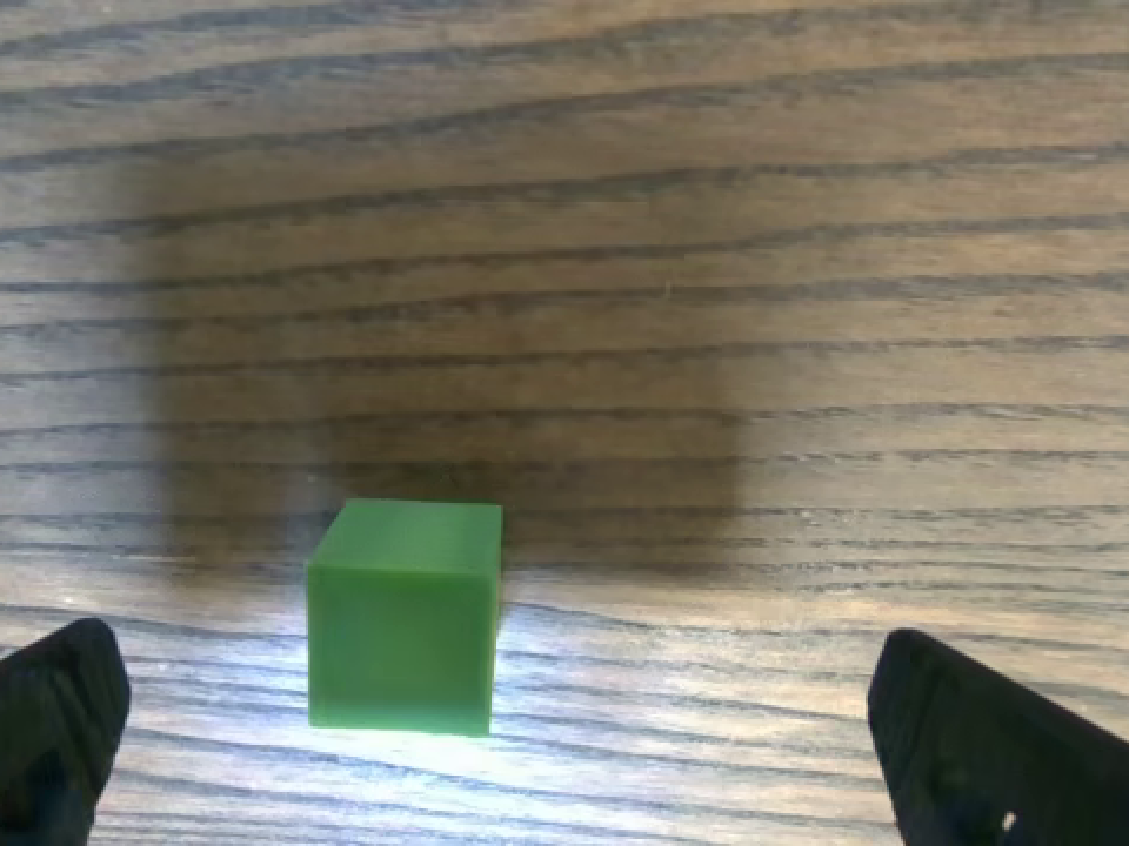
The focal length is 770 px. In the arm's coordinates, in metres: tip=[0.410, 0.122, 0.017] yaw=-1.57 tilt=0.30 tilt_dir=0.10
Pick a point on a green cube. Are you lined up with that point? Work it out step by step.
Green cube: pixel (405, 567)
Spot straight below the gripper: (497, 642)
Error right in the image ≈ -0.012 m
Error up in the image ≈ 0.011 m
Image right, in the arm's axes = (cos(yaw), sin(yaw)) = (cos(-1.57), sin(-1.57)) = (0.001, -1.000)
Image up, in the arm's axes = (-sin(yaw), cos(yaw)) = (1.000, 0.001)
Move = error right × image right + error up × image up = -0.012 × (0.001, -1.000) + 0.011 × (1.000, 0.001) = (0.011, 0.012) m
Goal = tip + move = (0.410, 0.122) + (0.011, 0.012) = (0.421, 0.134) m
Distance to move = √(0.011² + 0.012²) = 0.016 m
Lined up (within 0.02 m)? 0.016 < 0.02, so yes
